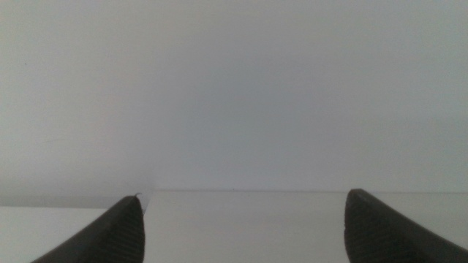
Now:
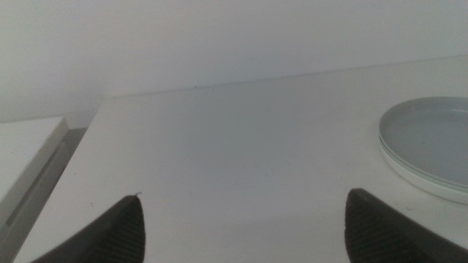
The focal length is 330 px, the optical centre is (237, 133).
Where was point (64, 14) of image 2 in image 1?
[135, 127]
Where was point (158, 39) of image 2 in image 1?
[209, 151]
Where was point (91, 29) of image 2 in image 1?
[155, 139]
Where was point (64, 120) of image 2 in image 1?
hidden
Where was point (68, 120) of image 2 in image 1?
hidden
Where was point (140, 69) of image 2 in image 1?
[190, 172]
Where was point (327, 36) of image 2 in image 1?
[358, 165]
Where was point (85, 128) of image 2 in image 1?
hidden
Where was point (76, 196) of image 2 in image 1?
out of view
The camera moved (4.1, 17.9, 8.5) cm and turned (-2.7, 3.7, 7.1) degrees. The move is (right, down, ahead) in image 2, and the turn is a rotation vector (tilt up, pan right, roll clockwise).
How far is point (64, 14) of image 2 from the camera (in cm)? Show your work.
Same point in image 1: (135, 127)
Lens distortion: small
With the camera's turn undone = (135, 127) rotated by (2.7, -3.7, -7.1) degrees = (110, 125)
Disparity in y = 125 − 14 = 111 px
Pixels from centre = 125 − 133 = -8 px
Depth = (focal length × move down − pixels from centre × move ahead) / disparity = (330 × 17.9 − (-8) × 8.5) / 111 = (5907 − (-68)) / 111 = 5975 / 111 = 53.8 cm
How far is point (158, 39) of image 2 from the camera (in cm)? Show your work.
Same point in image 1: (209, 151)
Lens distortion: small
With the camera's turn undone = (209, 151) rotated by (2.7, -3.7, -7.1) degrees = (189, 140)
Disparity in y = 140 − 39 = 101 px
Pixels from centre = 140 − 133 = 7 px
Depth = (focal length × move down − pixels from centre × move ahead) / disparity = (330 × 17.9 − 7 × 8.5) / 101 = (5907 − 59.5) / 101 = 5847.5 / 101 = 57.9 cm
